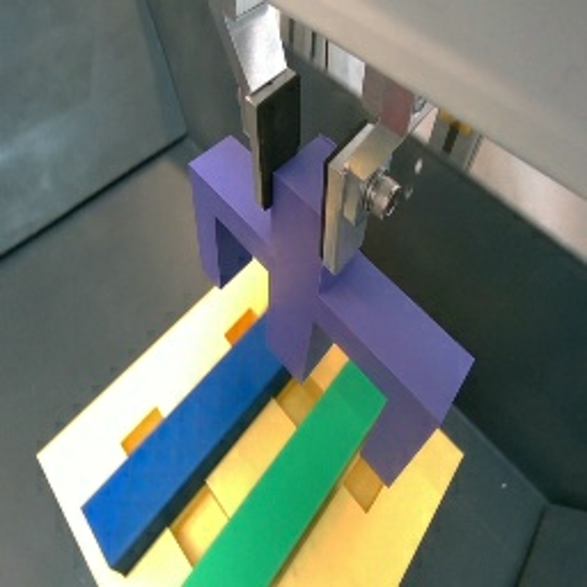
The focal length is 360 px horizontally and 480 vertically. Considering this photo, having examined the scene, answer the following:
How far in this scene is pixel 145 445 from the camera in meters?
0.244

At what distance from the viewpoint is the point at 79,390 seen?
0.343m

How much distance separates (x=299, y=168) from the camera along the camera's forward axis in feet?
0.502

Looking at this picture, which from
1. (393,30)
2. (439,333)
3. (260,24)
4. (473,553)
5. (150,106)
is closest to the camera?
(393,30)

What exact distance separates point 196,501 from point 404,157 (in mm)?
273

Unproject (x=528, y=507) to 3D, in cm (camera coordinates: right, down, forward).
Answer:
(21.4, 14.3, 31.4)

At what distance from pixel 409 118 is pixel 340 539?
219mm

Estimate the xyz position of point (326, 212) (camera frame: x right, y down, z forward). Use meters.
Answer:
(0.014, -0.022, 0.128)

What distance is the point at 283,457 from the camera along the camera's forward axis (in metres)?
0.245

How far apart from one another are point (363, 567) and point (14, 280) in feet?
1.364

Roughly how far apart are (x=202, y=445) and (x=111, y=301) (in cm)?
21.0

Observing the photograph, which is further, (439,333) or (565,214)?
(565,214)

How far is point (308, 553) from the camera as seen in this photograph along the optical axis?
0.243 meters

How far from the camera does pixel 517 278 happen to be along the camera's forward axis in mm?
280

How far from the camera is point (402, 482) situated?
268 mm

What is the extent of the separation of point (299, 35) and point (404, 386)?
1.279 ft

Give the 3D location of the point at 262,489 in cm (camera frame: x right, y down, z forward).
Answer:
(-1.6, 9.7, 23.5)

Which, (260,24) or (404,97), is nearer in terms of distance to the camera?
(404,97)

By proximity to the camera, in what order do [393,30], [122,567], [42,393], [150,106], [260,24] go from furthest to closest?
1. [150,106]
2. [42,393]
3. [122,567]
4. [260,24]
5. [393,30]

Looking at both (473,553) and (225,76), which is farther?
(225,76)

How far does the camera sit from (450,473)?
0.272 m

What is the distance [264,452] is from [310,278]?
148mm

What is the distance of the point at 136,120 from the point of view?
48.2 cm
